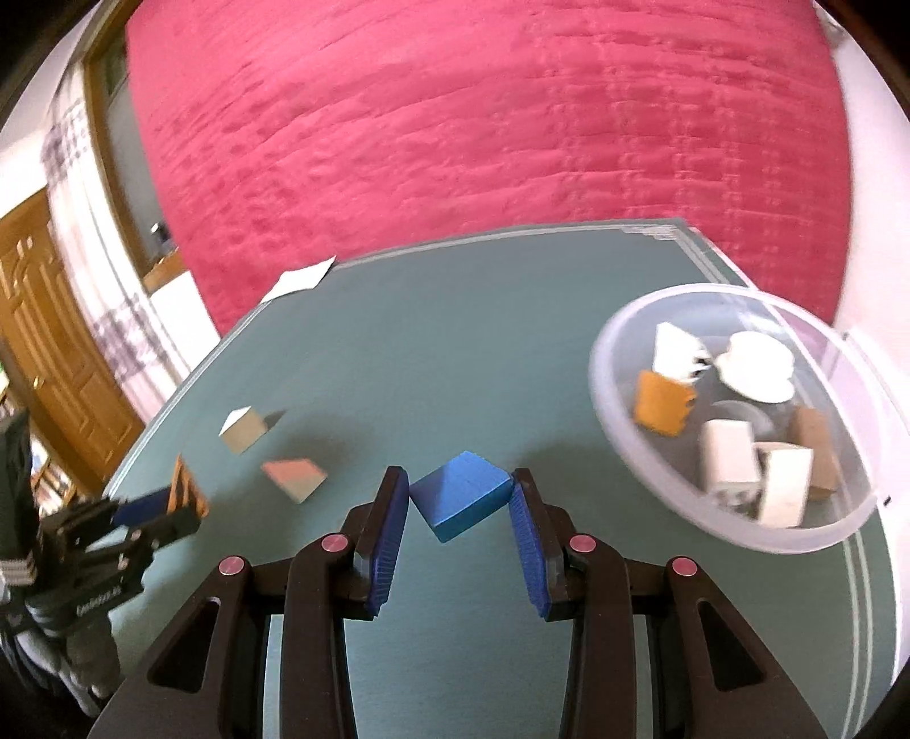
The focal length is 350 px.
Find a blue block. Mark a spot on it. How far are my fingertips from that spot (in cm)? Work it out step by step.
Where the fingertips would meet: pixel (459, 481), depth: about 12.9 cm
Blue block: pixel (456, 496), depth: about 10.6 cm
Forward = object depth - fingertip depth = 10.6 - 12.9 = -2.3 cm
Right of the fingertips: about -0.1 cm
Down from the fingertips: about -0.1 cm
Distance = sqrt(forward^2 + right^2 + down^2) = sqrt((-2.3)^2 + (-0.1)^2 + (-0.1)^2) = 2.3 cm
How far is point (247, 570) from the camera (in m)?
0.061
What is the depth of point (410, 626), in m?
0.139
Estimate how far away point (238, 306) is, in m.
0.806
